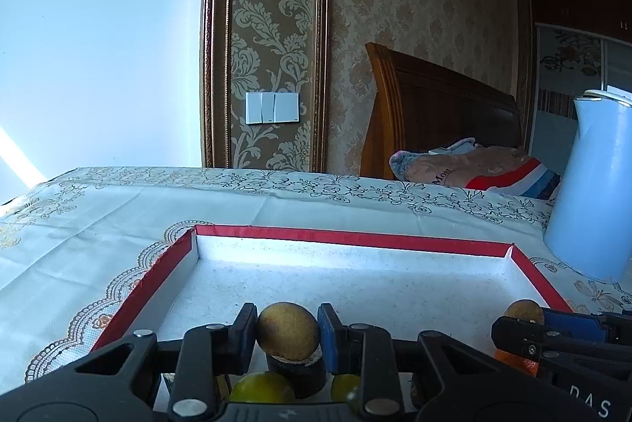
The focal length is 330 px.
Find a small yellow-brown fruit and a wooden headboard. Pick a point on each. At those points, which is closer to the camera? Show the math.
Small yellow-brown fruit: at (286, 329), depth ≈ 13.5 cm
Wooden headboard: at (427, 105), depth ≈ 120.3 cm
Compare the depths: 13.5 < 120.3
Closer: small yellow-brown fruit
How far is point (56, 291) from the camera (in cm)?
24.1
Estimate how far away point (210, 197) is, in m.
0.456
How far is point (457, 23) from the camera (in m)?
1.335
